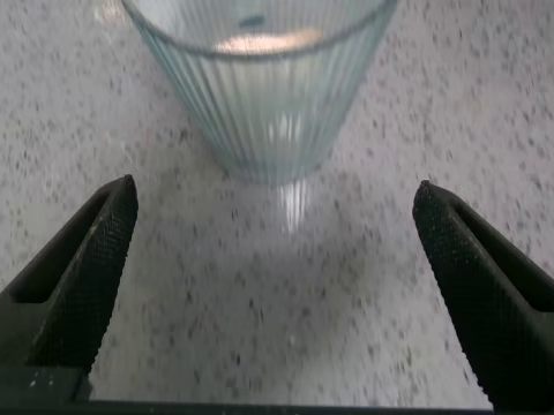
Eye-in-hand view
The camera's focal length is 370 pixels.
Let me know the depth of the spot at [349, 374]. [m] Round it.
0.17 m
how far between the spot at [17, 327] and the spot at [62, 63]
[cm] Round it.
21 cm
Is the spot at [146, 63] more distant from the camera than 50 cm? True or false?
false
